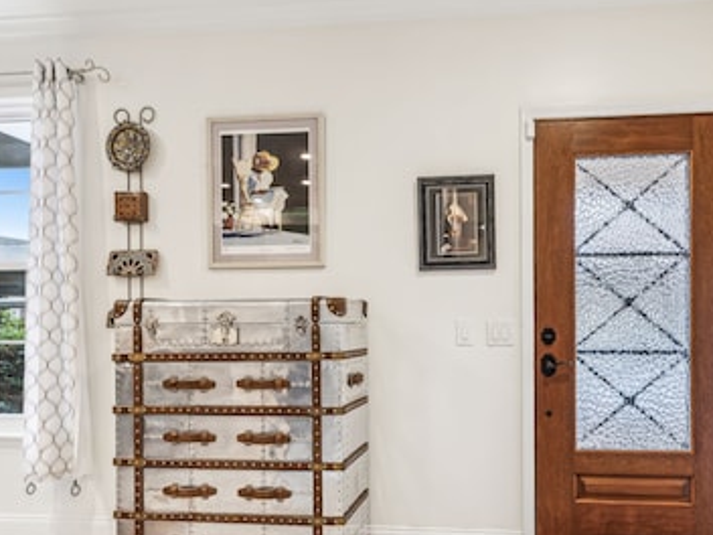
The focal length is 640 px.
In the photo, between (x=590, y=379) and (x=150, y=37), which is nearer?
(x=590, y=379)

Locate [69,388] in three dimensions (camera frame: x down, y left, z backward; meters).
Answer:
(0.60, 1.39, -3.32)

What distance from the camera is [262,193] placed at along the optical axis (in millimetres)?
3304

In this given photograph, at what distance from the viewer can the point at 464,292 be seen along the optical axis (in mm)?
3035

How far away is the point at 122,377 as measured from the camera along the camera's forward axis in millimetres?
2828

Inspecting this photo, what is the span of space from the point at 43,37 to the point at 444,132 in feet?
6.98

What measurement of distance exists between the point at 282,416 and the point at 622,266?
5.44ft

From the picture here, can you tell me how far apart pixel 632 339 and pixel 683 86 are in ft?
3.87

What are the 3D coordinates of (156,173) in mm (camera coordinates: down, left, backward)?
(-461, 983, -3444)

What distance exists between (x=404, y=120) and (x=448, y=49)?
15.5 inches

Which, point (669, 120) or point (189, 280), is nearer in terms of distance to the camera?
point (669, 120)

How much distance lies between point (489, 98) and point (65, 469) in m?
2.73

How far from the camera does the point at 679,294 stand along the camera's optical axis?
2.79 metres

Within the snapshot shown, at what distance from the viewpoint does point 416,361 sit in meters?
3.07

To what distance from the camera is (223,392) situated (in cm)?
274

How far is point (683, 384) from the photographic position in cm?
276

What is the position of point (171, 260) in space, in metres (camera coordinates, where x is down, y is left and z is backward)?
(-0.02, 0.91, -3.39)

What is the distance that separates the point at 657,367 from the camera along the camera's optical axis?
2788 millimetres

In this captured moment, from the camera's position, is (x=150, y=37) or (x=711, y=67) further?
(x=150, y=37)

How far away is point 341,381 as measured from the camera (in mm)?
2660

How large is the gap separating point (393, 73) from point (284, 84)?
0.55 m
